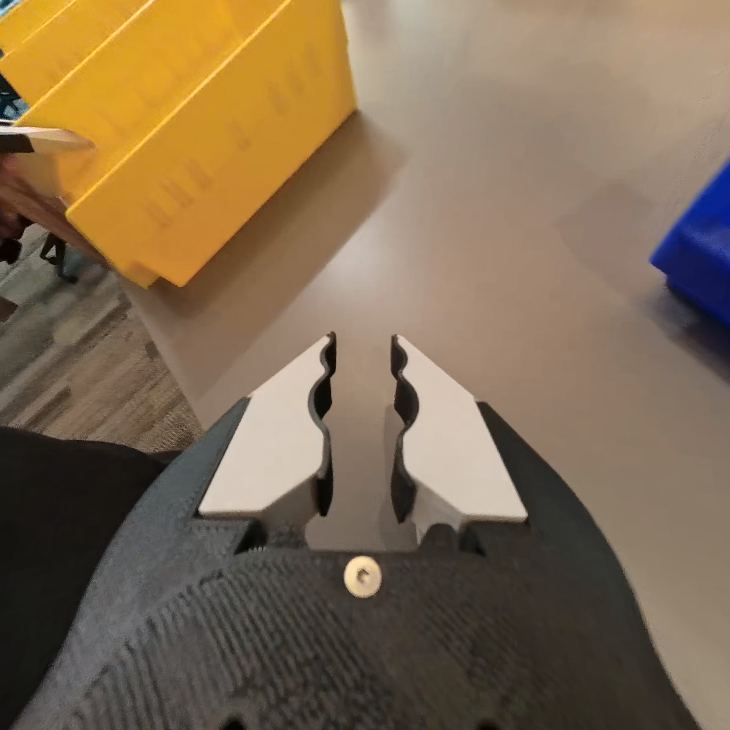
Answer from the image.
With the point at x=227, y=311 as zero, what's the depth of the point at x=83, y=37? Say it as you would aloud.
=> One hundred forty-seven millimetres
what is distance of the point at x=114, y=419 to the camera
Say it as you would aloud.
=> One thousand six hundred ten millimetres
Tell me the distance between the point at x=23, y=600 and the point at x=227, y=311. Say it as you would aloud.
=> Two hundred seventeen millimetres
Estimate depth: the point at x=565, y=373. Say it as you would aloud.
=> One hundred eighty-one millimetres
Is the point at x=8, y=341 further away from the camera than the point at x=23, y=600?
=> Yep
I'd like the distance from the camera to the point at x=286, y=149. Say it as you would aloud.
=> Two hundred eighty-seven millimetres
